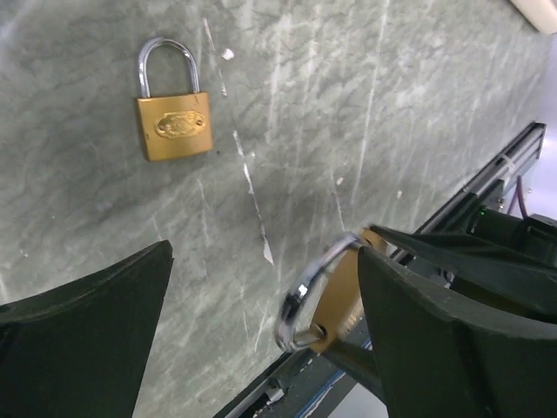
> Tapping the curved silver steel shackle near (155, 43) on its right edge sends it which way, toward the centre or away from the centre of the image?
away from the centre
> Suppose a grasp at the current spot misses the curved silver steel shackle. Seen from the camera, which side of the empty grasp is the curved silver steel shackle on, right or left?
left
